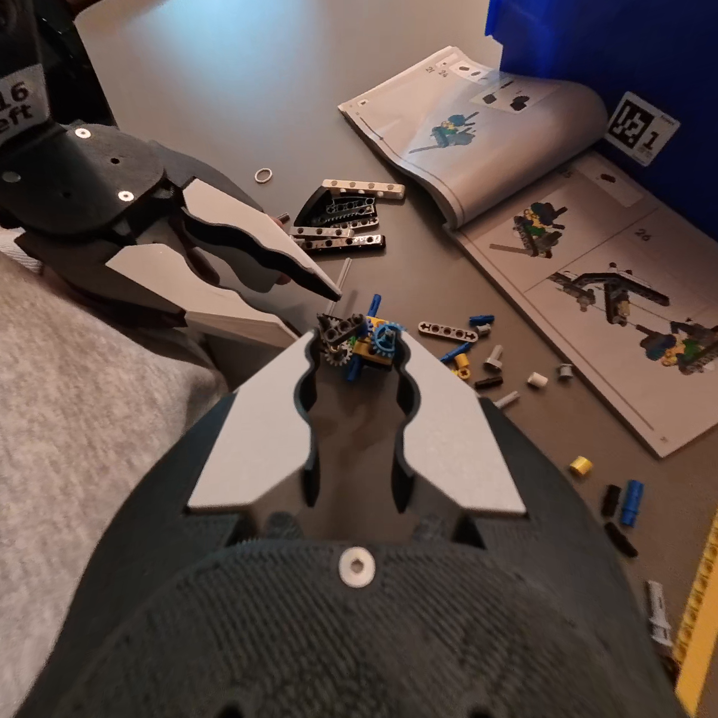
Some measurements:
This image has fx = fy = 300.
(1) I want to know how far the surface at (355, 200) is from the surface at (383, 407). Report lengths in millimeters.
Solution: 171 mm
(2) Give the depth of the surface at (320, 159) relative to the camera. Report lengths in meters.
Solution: 0.273 m
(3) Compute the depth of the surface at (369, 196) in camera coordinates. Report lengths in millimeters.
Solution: 248 mm
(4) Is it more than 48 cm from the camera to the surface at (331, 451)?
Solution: no
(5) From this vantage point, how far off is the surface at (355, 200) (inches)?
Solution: 9.8 in
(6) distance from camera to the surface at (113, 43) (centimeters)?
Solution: 38.7 cm
